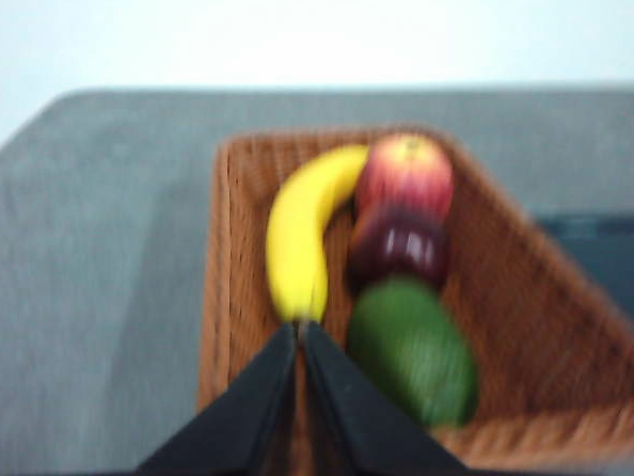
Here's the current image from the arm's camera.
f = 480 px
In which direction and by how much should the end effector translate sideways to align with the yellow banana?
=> Just about 0.004 meters right.
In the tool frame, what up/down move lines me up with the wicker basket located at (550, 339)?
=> You'd move 0.074 meters down.
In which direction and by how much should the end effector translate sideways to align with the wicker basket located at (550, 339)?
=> Just about 0.127 meters right.
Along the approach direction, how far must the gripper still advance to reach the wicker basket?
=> Close to 0.108 meters.
